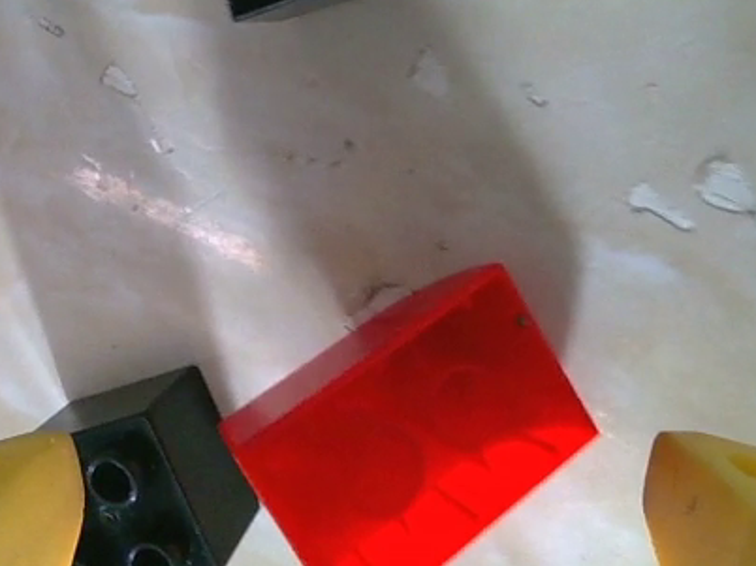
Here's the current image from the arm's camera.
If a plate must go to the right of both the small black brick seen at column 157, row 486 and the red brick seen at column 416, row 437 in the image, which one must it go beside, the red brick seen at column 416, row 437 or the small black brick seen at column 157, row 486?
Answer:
the red brick
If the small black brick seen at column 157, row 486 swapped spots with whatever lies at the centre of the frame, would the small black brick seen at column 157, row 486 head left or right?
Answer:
right
